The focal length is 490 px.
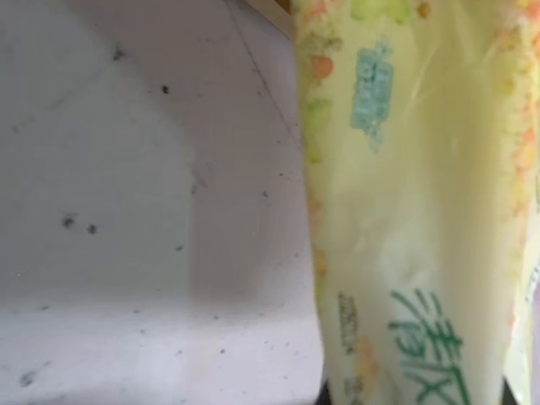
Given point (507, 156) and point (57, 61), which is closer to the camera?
point (507, 156)

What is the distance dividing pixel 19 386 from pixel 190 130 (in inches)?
2.84

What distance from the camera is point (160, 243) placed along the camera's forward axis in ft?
0.55

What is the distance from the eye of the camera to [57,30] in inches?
5.51

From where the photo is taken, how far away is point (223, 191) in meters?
0.18

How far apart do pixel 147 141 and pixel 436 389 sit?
0.382ft

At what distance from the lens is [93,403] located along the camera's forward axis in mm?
162

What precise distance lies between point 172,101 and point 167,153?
0.59 inches

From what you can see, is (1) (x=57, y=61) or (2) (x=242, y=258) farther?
(2) (x=242, y=258)

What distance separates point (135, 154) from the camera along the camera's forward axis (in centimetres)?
16.0

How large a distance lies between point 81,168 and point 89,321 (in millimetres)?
38

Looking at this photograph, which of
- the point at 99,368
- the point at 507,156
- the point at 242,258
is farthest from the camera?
the point at 242,258

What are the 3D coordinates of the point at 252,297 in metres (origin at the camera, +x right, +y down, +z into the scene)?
(-0.004, 0.031, 0.199)

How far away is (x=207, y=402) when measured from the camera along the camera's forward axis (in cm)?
19.0

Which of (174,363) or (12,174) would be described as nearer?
(12,174)

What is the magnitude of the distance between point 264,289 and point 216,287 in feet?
0.08

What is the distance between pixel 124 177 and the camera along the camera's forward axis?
0.16 m

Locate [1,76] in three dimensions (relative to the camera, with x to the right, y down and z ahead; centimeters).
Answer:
(-5.9, -2.9, 13.4)

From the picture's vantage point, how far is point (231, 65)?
0.18m

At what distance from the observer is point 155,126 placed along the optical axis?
0.16m

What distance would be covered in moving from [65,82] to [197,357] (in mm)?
90

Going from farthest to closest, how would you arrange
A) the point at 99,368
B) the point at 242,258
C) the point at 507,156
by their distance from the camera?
1. the point at 242,258
2. the point at 99,368
3. the point at 507,156

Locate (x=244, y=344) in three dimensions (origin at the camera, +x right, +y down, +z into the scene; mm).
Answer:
(-6, 46, 199)
